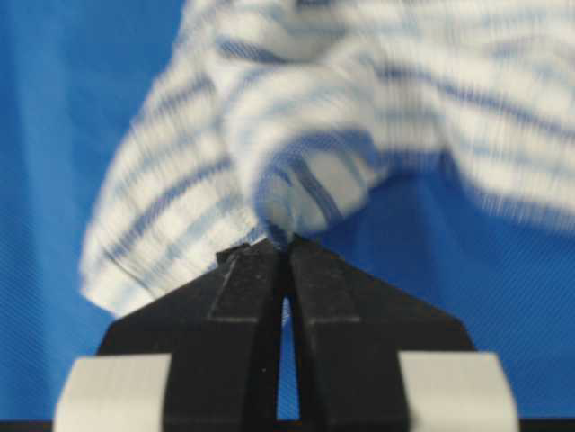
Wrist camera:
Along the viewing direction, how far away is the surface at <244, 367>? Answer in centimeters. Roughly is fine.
The surface at <244, 367> appears at a camera distance of 8 cm.
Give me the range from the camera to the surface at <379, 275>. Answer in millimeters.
Relative to the camera, the surface at <379, 275> sits at a depth of 199 mm.
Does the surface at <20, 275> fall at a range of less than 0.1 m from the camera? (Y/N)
N.
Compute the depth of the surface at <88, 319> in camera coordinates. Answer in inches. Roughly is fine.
The range from the camera to the surface at <88, 319> is 8 in.
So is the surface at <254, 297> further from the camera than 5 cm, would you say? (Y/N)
Y.
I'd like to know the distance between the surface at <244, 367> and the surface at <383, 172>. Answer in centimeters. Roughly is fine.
The surface at <244, 367> and the surface at <383, 172> sit about 13 cm from each other.
